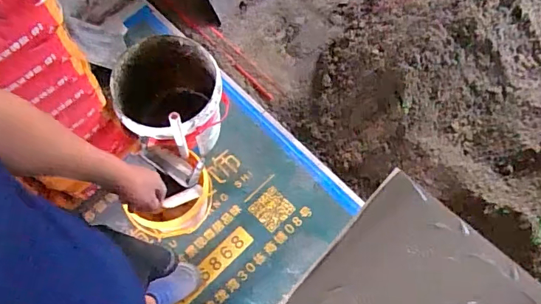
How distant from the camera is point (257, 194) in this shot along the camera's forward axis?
5.077 feet

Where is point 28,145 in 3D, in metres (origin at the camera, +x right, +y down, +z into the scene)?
(-0.285, -0.007, 0.539)

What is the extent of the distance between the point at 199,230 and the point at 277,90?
0.60 meters

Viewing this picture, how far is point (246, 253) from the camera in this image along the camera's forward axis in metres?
1.48

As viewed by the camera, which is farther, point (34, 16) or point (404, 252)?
point (404, 252)

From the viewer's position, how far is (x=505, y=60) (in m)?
1.74

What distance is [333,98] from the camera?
1673 mm

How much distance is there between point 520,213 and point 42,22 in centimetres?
141.0

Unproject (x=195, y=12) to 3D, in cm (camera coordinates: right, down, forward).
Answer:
(-28.7, -53.1, 175.2)

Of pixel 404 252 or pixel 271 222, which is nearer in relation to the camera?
pixel 404 252

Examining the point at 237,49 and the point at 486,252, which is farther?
the point at 237,49

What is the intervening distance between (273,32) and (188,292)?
3.354 feet

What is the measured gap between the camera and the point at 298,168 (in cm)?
159.0

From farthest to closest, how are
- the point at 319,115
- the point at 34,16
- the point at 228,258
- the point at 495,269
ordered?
the point at 319,115, the point at 228,258, the point at 495,269, the point at 34,16

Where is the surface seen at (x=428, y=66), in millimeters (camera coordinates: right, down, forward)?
(551, -300, 1619)

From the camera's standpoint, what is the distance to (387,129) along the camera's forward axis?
5.270 feet

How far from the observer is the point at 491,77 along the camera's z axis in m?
1.71

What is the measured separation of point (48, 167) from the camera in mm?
573

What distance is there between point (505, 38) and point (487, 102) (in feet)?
0.86

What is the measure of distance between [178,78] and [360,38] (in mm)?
722

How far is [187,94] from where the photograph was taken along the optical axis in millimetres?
1558

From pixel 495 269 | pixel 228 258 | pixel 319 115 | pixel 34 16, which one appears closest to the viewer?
pixel 34 16

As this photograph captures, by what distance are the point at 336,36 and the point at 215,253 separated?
0.95m
